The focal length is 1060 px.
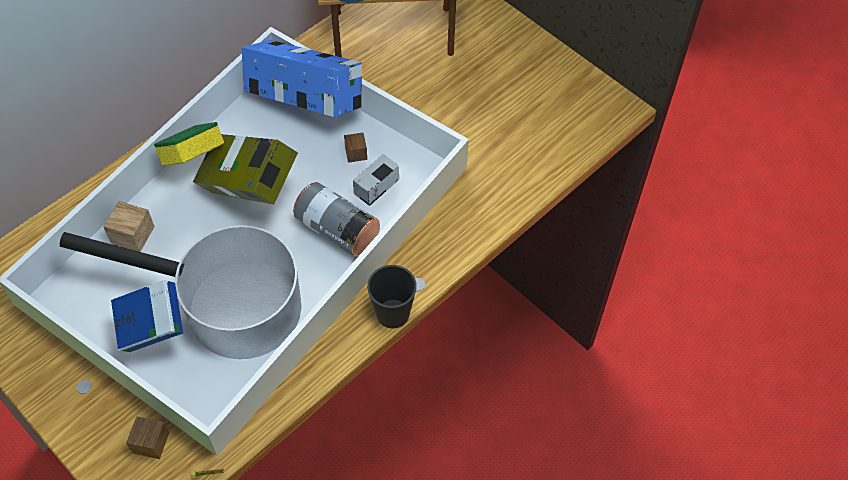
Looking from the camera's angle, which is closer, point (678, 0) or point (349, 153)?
point (678, 0)

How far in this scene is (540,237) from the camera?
2.346m

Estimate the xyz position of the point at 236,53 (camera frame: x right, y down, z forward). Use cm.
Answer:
(-35.0, -34.8, 197.4)

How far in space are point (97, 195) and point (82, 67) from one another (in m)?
0.257

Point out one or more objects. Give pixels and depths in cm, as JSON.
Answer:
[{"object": "cube", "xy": [147, 437], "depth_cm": 141.2}, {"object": "sponge", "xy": [189, 144], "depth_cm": 157.6}]

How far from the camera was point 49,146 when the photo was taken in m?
1.770

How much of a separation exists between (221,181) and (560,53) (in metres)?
0.640

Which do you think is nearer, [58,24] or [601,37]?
[58,24]

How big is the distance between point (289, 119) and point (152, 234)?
0.980ft

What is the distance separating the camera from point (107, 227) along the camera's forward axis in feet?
5.162

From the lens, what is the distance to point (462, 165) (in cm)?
167.7

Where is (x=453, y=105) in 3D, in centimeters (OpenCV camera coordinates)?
(4.9, -22.5, 176.9)

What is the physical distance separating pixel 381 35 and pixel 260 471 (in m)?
1.049

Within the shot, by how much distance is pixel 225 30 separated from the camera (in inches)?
75.17

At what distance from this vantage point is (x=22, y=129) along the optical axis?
170.1 centimetres

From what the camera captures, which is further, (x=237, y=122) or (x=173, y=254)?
(x=237, y=122)

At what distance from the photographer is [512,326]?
2.551 m

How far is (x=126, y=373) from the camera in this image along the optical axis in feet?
4.667
